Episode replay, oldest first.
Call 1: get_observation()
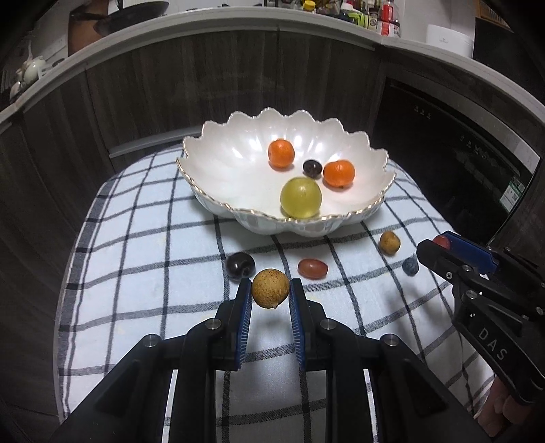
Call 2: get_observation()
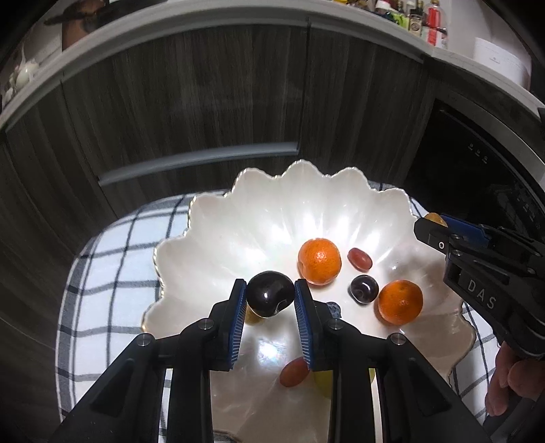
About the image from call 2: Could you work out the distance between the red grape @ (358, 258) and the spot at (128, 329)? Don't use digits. twenty-five centimetres
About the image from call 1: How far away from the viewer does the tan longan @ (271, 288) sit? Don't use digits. eleven centimetres
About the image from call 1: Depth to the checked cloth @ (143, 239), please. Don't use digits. twenty-two centimetres
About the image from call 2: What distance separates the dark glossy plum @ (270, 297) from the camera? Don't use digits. eleven centimetres
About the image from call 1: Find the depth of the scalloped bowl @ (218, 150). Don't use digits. thirty-one centimetres
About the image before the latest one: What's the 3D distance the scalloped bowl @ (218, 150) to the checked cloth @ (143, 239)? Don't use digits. eighteen centimetres
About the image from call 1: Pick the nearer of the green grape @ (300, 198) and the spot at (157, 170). the green grape @ (300, 198)
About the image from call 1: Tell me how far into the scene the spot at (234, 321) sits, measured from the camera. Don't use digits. eight centimetres
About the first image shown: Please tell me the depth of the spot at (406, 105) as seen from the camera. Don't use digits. forty-eight centimetres
